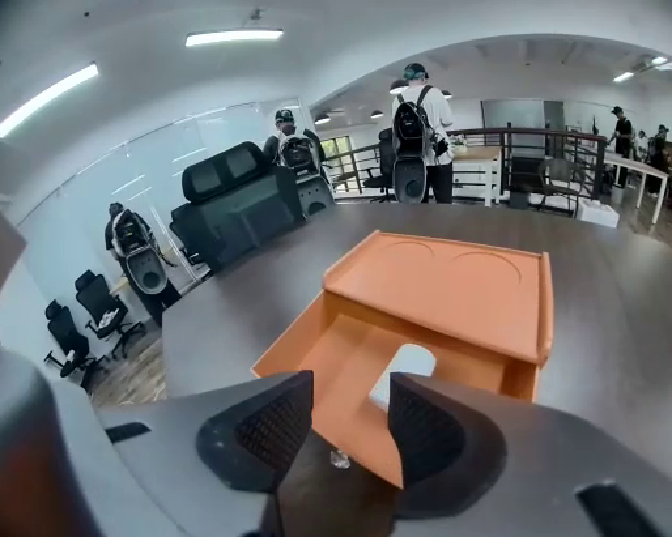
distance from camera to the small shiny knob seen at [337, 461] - 14.7 cm
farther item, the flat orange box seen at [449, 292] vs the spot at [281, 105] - The spot at [281, 105]
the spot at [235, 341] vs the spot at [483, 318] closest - The spot at [483, 318]
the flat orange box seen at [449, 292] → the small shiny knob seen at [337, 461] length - 21.6 cm
